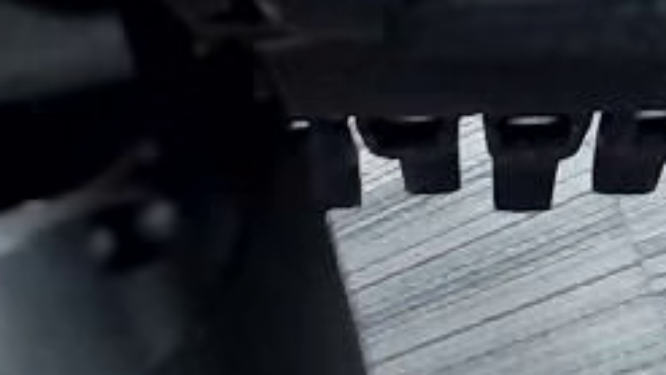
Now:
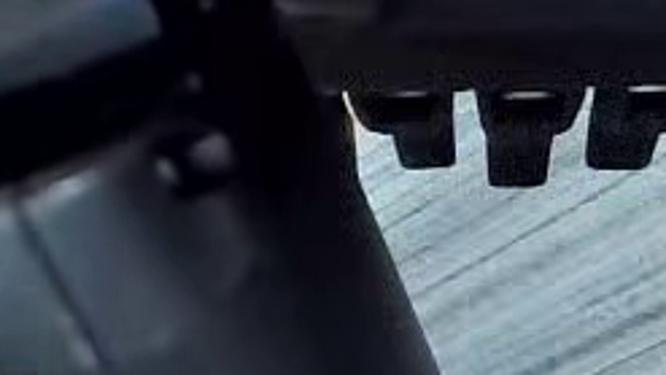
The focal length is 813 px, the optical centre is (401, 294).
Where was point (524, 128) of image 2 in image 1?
on the gripper
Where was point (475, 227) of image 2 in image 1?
out of view
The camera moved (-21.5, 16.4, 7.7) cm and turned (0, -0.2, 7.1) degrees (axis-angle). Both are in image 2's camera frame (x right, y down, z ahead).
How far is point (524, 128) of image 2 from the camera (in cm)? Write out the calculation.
Match in image 1: it moves with the camera, so can't triangulate
Depth by eye ≈ 11.3 cm
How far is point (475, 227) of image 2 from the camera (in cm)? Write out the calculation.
Match in image 1: out of view, so can't triangulate
Depth by eye ≈ 64.4 cm
